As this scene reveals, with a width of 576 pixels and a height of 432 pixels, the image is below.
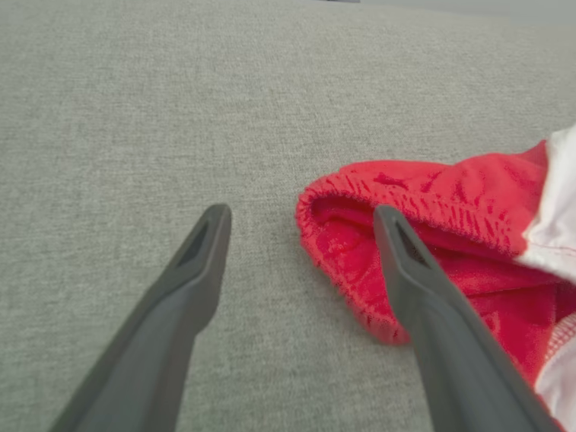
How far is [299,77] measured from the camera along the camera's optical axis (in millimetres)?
214

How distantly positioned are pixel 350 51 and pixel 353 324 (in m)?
0.183

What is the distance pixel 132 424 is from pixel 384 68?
0.232 m

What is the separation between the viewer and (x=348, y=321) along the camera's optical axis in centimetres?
13.7

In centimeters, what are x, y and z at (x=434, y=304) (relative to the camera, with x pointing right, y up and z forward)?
(2.8, -1.7, 7.2)

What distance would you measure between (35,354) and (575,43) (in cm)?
44.7

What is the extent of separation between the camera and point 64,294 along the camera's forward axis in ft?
0.432

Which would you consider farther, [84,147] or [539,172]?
[84,147]

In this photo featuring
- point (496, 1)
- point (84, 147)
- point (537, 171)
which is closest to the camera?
point (537, 171)

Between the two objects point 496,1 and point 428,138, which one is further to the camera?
point 496,1

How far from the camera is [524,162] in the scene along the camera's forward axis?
149 millimetres

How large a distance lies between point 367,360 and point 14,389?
110 millimetres

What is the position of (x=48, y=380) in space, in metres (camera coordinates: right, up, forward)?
(-0.072, -0.050, 0.118)

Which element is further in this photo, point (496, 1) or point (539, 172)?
point (496, 1)

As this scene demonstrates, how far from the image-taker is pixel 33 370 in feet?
0.390

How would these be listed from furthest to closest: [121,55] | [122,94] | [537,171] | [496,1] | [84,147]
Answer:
[496,1]
[121,55]
[122,94]
[84,147]
[537,171]

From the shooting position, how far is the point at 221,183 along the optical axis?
16.3 cm

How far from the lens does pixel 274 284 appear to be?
0.141 m

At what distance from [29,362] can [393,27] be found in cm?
29.7

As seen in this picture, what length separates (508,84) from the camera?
241mm

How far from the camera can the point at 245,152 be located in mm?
175

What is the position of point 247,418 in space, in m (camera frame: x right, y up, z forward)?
(-0.012, -0.063, 0.119)

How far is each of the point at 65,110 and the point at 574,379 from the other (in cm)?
23.5
